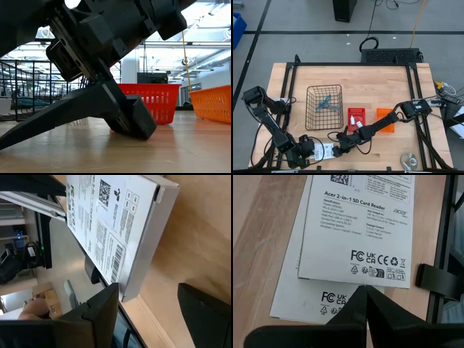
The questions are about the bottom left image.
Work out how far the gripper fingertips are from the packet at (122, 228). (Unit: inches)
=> 1.8 inches.
